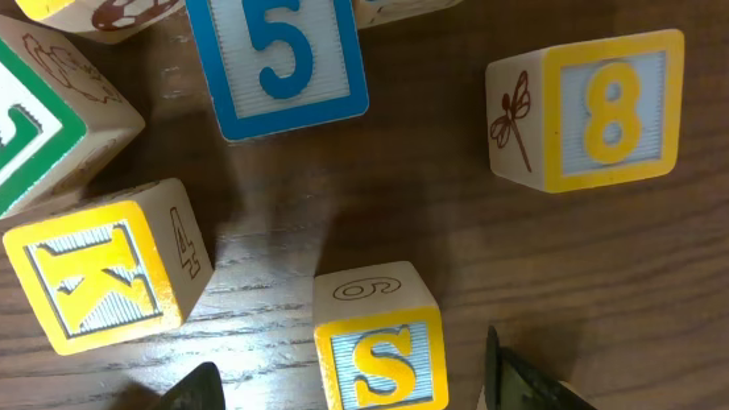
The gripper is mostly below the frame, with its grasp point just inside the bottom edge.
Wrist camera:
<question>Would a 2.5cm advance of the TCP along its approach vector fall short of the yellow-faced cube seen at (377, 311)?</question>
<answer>no</answer>
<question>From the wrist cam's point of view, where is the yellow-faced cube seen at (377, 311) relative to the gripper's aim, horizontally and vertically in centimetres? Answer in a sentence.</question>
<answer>To line the gripper up with the yellow-faced cube seen at (377, 311), it should move 0.8cm to the right and 1.3cm up.</answer>
